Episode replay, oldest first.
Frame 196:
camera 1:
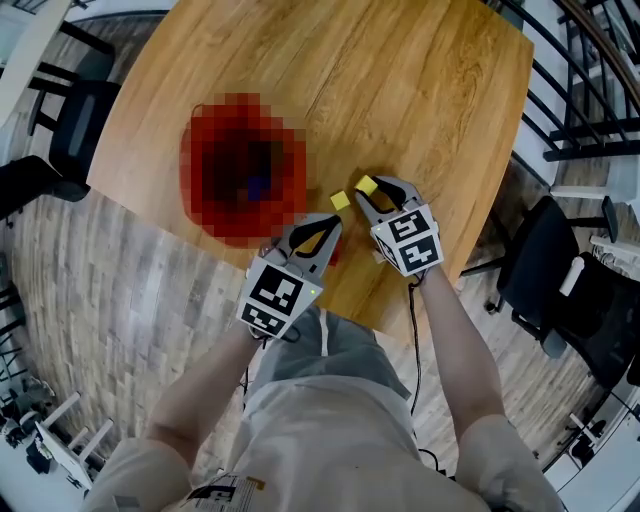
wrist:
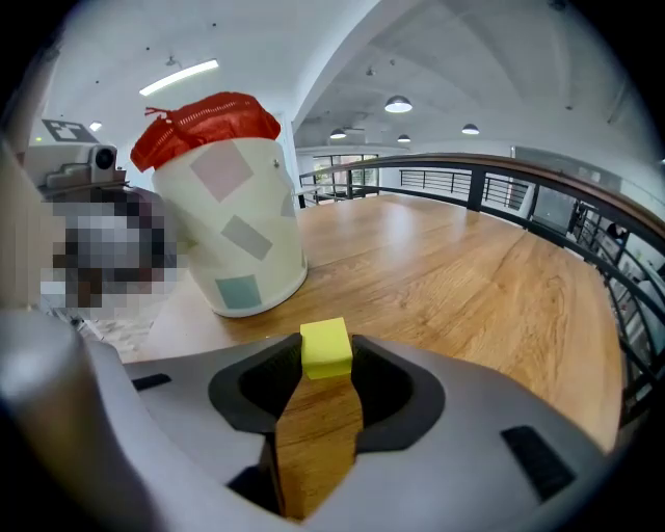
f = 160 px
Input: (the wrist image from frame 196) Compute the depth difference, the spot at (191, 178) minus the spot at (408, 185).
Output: -7034 mm
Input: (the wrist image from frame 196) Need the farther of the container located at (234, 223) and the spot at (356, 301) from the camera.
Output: The spot at (356, 301)
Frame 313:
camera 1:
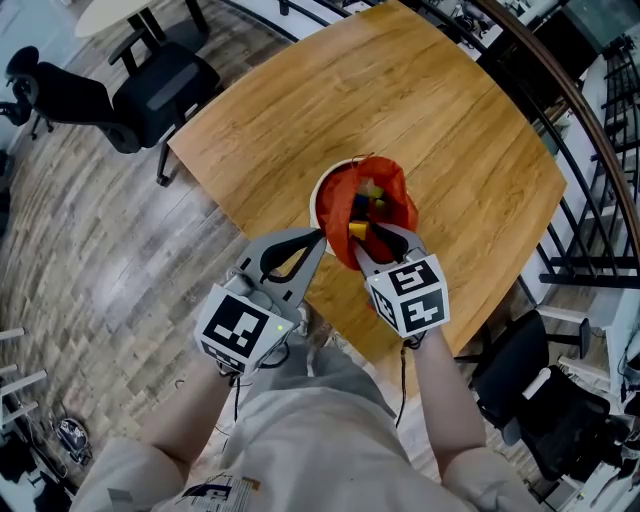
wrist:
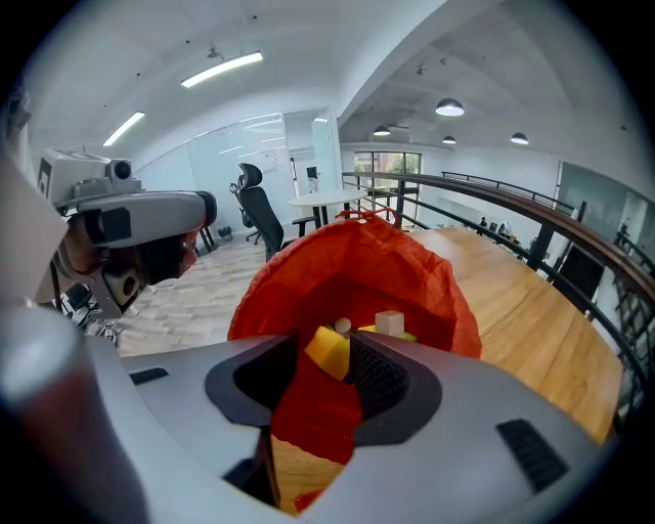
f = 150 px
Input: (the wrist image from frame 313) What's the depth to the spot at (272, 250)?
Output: 1132 mm
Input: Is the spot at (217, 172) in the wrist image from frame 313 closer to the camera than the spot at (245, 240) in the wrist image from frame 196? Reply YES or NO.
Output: NO
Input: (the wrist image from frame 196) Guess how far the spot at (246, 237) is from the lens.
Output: 150 mm
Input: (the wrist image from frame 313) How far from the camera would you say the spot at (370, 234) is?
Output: 153 mm
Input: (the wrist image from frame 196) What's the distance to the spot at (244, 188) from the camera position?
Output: 133 mm
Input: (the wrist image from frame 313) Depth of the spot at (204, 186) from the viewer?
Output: 2865 mm
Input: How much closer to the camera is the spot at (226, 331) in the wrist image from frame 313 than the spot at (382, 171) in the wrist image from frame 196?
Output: 5780 mm
